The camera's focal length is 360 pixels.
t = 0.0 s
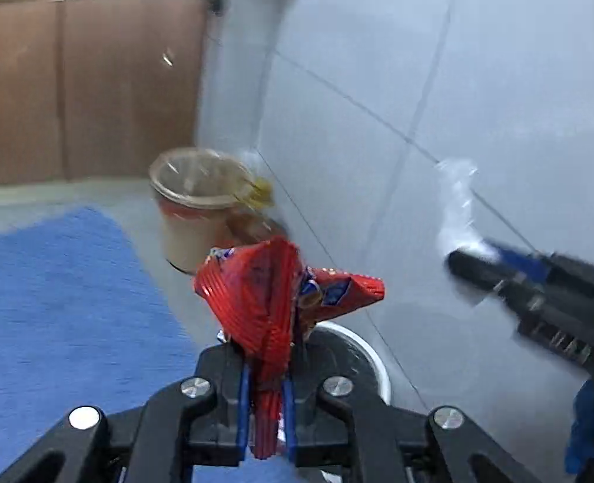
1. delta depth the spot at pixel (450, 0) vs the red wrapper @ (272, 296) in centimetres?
27.9 centimeters
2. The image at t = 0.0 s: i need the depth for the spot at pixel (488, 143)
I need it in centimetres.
37.4 centimeters
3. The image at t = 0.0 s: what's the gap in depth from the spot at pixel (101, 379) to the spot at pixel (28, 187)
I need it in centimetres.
72.6 centimeters
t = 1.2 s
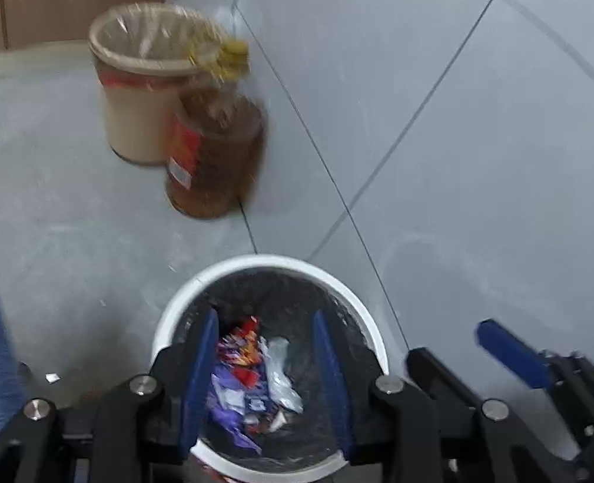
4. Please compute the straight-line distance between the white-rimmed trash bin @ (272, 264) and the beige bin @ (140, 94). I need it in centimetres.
39.3 centimeters
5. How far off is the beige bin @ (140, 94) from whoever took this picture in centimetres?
54.0 centimeters
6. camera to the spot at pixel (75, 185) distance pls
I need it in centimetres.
64.0 centimeters
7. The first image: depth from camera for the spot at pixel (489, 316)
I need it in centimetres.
39.9 centimeters
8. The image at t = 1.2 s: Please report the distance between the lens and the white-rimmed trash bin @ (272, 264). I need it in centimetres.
39.9 centimeters
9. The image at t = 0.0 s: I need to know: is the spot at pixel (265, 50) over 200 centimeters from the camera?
Nope
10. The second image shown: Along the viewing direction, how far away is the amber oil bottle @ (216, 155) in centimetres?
57.0 centimeters
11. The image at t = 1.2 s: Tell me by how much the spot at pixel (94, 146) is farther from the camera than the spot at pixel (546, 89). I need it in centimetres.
51.0 centimeters
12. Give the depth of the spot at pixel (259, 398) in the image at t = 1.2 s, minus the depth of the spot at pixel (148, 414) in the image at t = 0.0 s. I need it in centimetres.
38.7 centimeters
